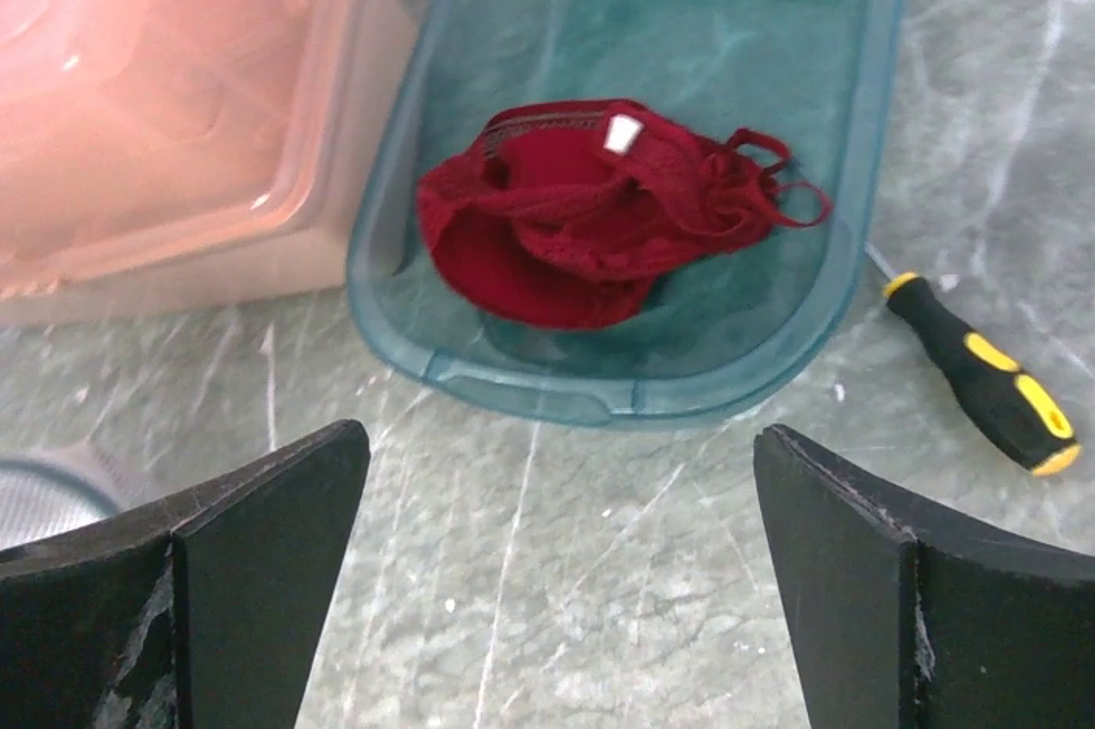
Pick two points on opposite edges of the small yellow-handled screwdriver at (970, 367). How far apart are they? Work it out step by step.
Physical size ≈ 10.5 cm
Edge pixels: (888, 285), (1067, 465)
Size in pixels = √((1067 - 888)² + (465 - 285)²) = 254 px
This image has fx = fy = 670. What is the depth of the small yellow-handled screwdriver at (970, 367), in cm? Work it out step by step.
Distance from the camera = focal length · physical size / size in pixels = 670 · 10.5 / 254 = 27.7 cm
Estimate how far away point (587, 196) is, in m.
0.324
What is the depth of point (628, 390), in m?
0.266
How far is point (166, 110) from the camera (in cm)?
28.2
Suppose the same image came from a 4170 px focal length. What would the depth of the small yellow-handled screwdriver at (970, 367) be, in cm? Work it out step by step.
Distance from the camera = focal length · physical size / size in pixels = 4170 · 10.5 / 254 = 172.4 cm
